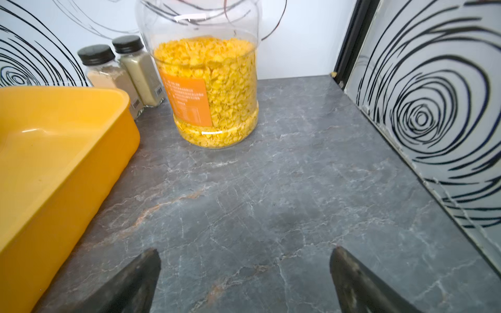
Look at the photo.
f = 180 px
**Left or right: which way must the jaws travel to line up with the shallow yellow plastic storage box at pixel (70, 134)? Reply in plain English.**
That's left.

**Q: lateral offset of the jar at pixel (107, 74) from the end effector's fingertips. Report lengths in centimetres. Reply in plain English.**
It comes to 20.7 centimetres left.

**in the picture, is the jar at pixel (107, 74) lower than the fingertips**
No.

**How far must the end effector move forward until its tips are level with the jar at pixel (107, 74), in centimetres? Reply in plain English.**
21.8 centimetres.

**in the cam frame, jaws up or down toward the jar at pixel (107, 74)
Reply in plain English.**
Up, toward the jar at pixel (107, 74).

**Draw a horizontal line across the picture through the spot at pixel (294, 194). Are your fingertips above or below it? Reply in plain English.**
The fingertips appear below the spot at pixel (294, 194) in the picture.

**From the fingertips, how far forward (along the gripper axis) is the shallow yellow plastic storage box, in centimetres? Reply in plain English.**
Approx. 20.3 centimetres.

